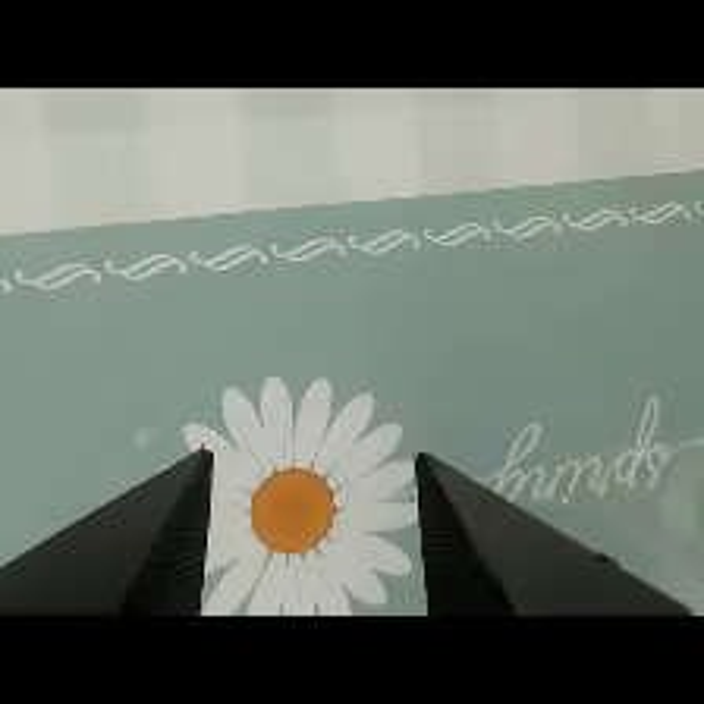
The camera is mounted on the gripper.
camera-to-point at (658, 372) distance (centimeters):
38
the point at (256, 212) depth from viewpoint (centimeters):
33
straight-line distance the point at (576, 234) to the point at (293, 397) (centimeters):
16
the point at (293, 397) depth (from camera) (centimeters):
33
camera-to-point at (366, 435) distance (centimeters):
34
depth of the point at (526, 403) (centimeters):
36
